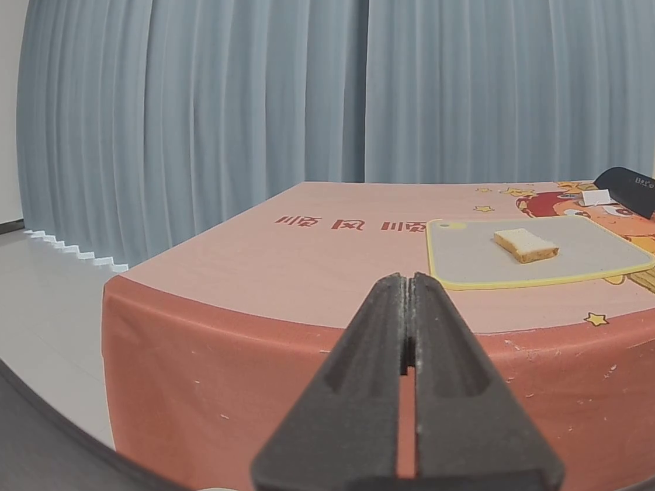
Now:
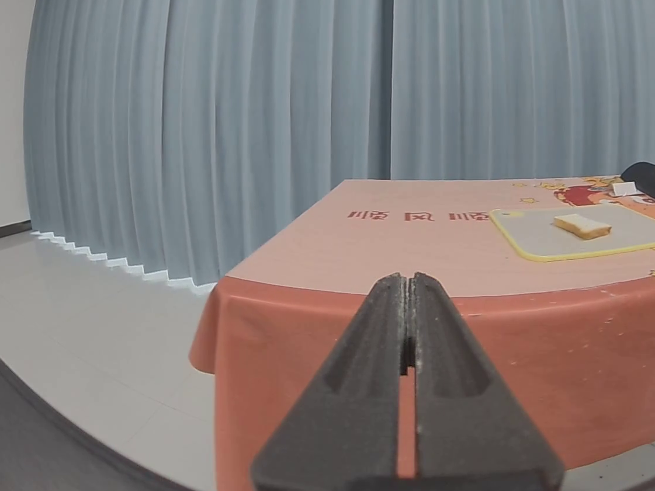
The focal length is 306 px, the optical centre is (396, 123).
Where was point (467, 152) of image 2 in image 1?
[445, 152]
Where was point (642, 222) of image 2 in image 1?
[604, 240]
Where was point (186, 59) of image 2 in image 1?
[166, 59]
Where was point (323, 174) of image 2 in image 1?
[299, 175]
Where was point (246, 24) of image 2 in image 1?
[224, 24]
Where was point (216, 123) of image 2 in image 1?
[194, 123]
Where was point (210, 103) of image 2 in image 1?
[189, 103]
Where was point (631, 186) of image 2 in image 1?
[605, 194]
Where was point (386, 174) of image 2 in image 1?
[357, 174]
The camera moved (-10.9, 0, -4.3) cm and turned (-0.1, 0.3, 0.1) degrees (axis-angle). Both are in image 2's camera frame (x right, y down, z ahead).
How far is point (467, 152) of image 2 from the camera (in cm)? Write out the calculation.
Match in image 1: (445, 152)
Lens distortion: small
Corrected for the turn = (445, 152) rotated by (0.1, -0.3, -0.1) degrees = (443, 151)
Disparity in x = 443 - 467 = -24 px
Pixels from centre = 443 - 396 = 47 px
Depth = (focal length × move right - pixels from centre × move ahead) / disparity = (306 × (-10.9) - 47 × (-4.3)) / (-24) = (-3335.4 - (-202.1)) / (-24) = -3133.3 / (-24) = 130.6 cm
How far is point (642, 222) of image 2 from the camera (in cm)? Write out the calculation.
Match in image 1: (604, 240)
Lens distortion: too large to triangulate
Estimated depth ≈ 37.7 cm
